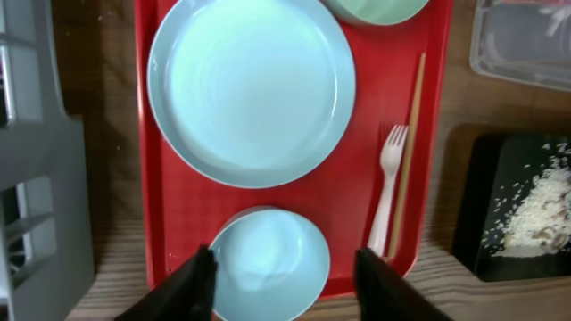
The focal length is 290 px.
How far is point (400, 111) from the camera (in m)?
0.320
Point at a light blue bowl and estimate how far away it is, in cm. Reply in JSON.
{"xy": [270, 249], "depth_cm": 30.9}
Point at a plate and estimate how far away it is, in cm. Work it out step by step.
Location: (251, 70)
Edge pixels: (149, 94), (354, 94)
Size in the image = 354 - 149 = 205 px
Actual size ≈ 18.4 cm
Depth = focal length · actual size / size in the image = 290 · 18.4 / 205 = 26.0 cm
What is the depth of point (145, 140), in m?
0.250
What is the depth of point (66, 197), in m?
0.227
